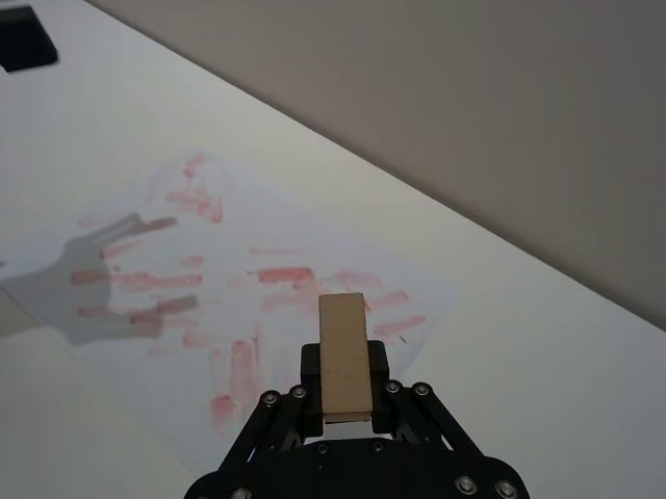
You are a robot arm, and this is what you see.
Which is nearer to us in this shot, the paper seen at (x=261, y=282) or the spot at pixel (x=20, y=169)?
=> paper seen at (x=261, y=282)
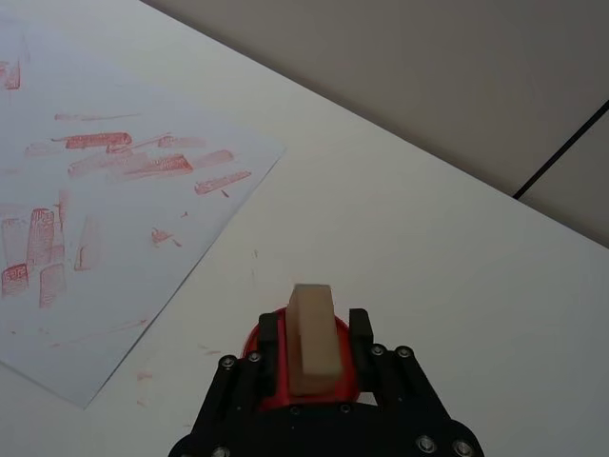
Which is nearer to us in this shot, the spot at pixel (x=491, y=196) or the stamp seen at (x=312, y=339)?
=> stamp seen at (x=312, y=339)
